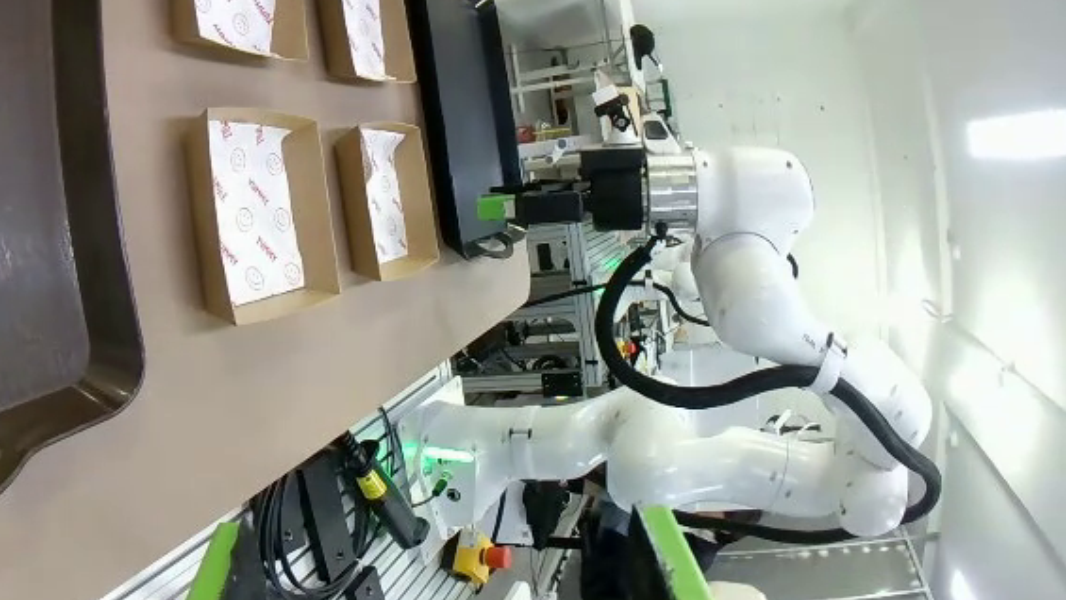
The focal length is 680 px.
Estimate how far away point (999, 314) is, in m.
2.351
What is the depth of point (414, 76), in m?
0.742
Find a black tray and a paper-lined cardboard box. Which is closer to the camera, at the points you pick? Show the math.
Black tray: at (455, 21), depth ~ 88.9 cm
Paper-lined cardboard box: at (304, 168), depth ~ 52.5 cm
Comparison: 52.5 < 88.9
Answer: paper-lined cardboard box
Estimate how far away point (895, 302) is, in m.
3.739
